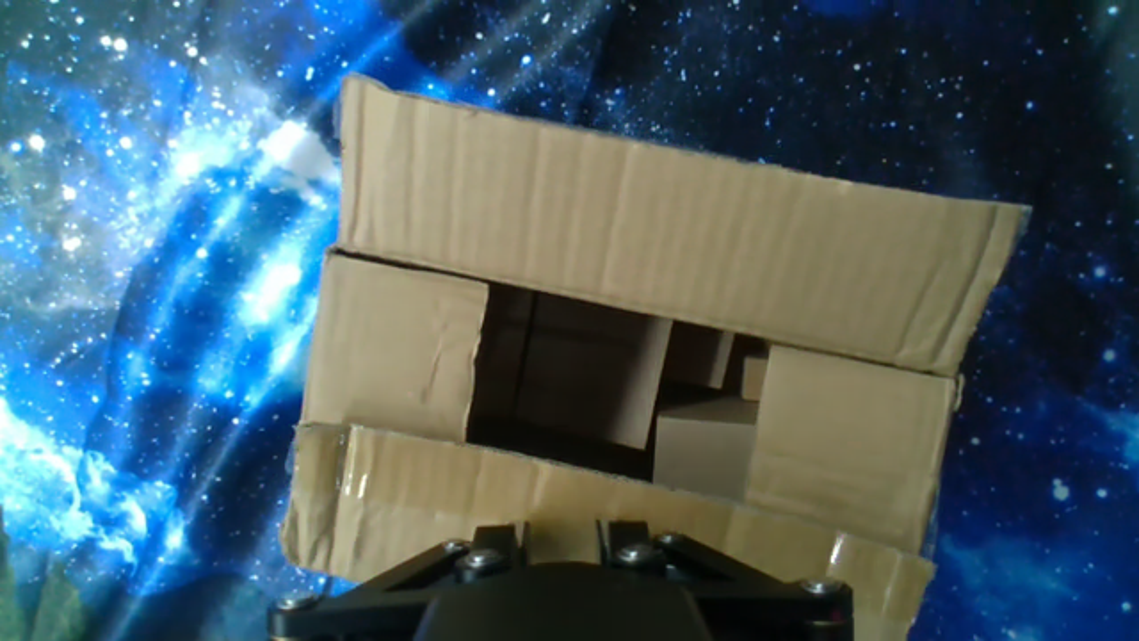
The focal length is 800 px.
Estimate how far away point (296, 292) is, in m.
0.412
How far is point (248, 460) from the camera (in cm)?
41.9
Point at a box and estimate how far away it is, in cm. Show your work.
Location: (547, 243)
Endpoints: (316, 321), (942, 442)
Size in pixels = sqrt((942 - 316)^2 + (442 - 321)^2) = 638 px
Actual size ≈ 20.7 cm
Distance = focal length * actual size / size in pixels = 800 * 20.7 / 638 = 26.0 cm
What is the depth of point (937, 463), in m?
0.257
